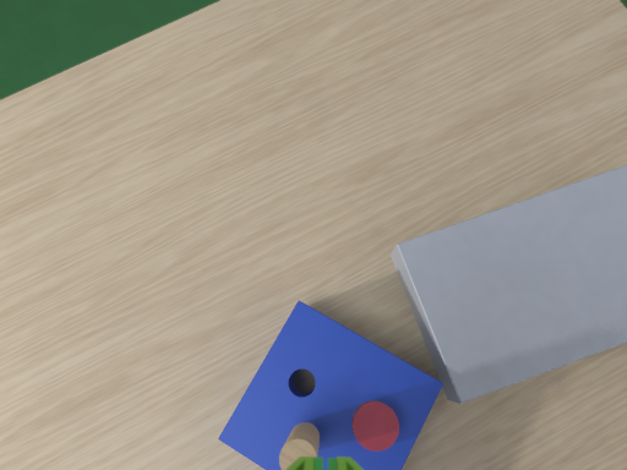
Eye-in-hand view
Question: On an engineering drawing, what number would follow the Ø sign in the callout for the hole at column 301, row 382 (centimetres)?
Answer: 1.5

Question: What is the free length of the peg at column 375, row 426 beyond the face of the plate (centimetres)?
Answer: 1.1

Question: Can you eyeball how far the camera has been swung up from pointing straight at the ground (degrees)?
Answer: 15

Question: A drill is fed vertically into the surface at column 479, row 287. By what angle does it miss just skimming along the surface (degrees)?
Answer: 90

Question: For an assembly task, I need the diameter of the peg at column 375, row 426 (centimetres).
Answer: 2.4

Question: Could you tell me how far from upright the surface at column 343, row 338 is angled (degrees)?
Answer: 90

